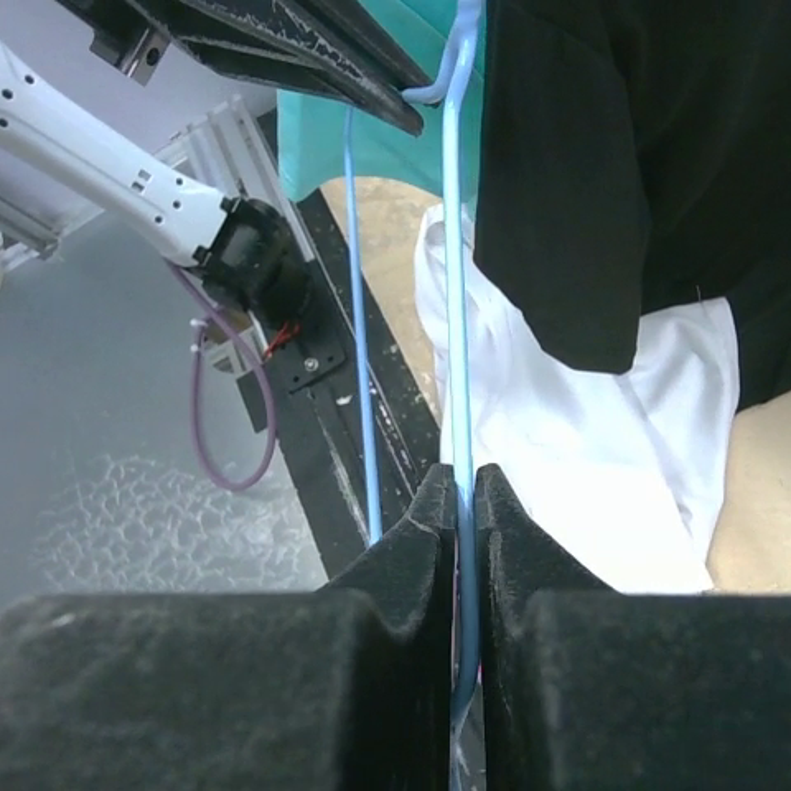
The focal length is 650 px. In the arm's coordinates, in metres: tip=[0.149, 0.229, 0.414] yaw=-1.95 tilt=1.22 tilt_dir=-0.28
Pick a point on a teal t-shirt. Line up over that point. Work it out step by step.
Teal t-shirt: at (320, 114)
Where the gripper would land: (601, 571)
Error right in the image: about -0.103 m
Error up in the image: about 0.211 m
Image right, in the arm's axes = (cos(yaw), sin(yaw)) = (cos(-1.95), sin(-1.95)) = (-0.370, -0.929)
Image up, in the arm's axes = (-sin(yaw), cos(yaw)) = (0.929, -0.370)
Move = error right * image right + error up * image up = -0.103 * (-0.370, -0.929) + 0.211 * (0.929, -0.370) = (0.234, 0.018) m
New position = tip + move = (0.149, 0.229) + (0.234, 0.018) = (0.383, 0.247) m
Length of the move = sqrt(0.234^2 + 0.018^2) = 0.235 m
Lined up to begin with (within 0.02 m)? 0.235 >= 0.02, so no
